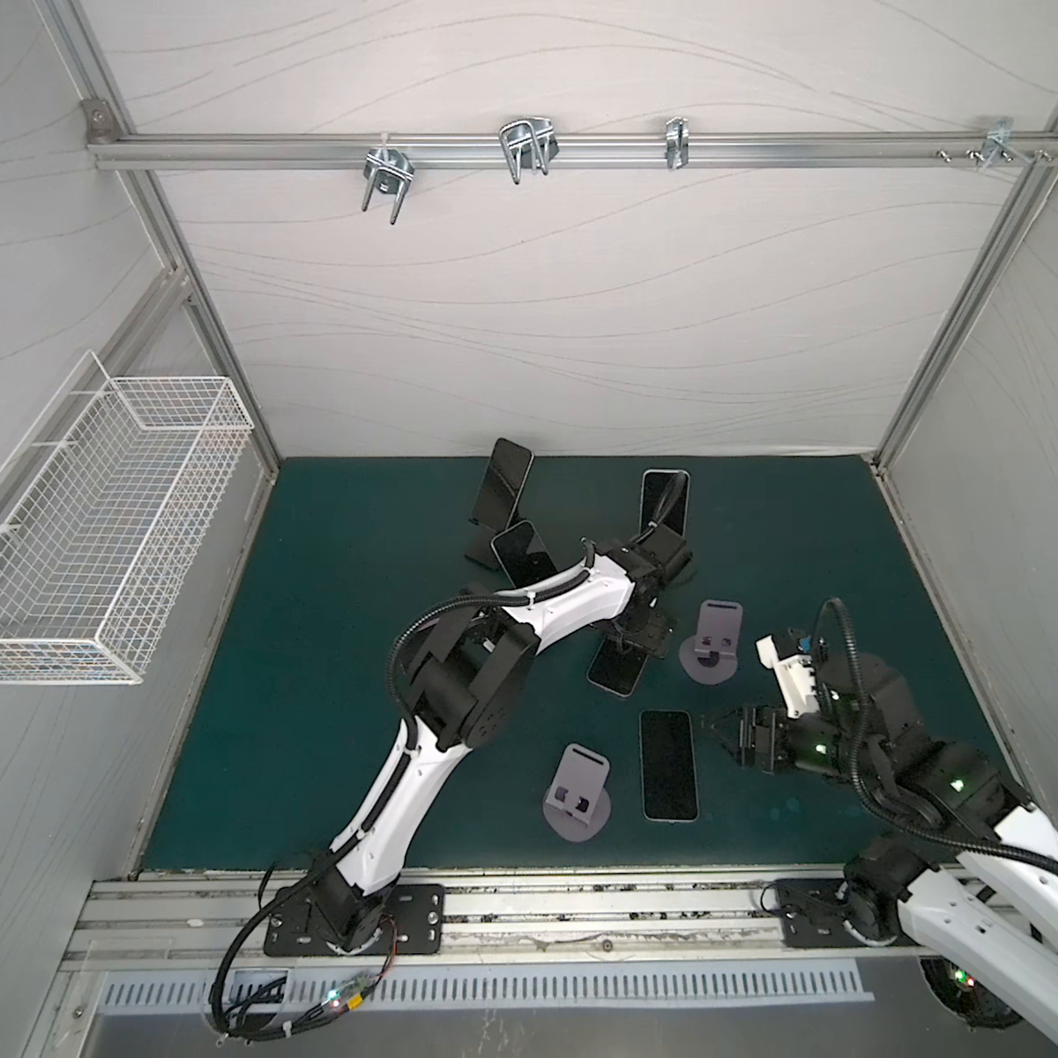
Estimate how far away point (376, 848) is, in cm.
62.6
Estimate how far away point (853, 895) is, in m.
0.672
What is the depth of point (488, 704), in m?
0.567
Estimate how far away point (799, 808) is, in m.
0.840
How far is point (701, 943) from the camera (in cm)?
74.5
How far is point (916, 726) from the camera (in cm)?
57.8
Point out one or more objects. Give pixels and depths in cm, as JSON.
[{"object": "teal-edged phone", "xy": [665, 799], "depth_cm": 82.7}, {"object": "purple stand front", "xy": [577, 805], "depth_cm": 78.3}, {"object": "purple stand", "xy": [711, 656], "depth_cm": 91.8}, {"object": "phone on black back stand", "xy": [502, 474], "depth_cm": 138.7}, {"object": "slotted cable duct", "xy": [815, 977], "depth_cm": 72.5}]
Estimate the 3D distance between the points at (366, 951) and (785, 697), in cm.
54.6
